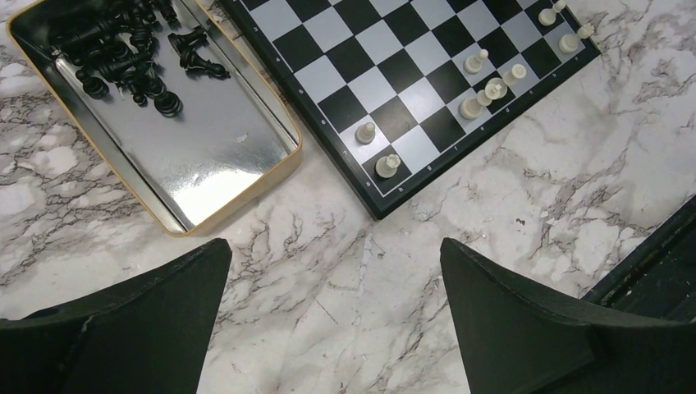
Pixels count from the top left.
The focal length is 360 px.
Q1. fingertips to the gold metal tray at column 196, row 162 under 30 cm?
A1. Yes

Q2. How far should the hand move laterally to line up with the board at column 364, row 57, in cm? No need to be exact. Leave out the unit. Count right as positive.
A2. 2

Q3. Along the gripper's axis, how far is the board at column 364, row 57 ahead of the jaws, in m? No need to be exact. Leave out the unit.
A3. 0.21

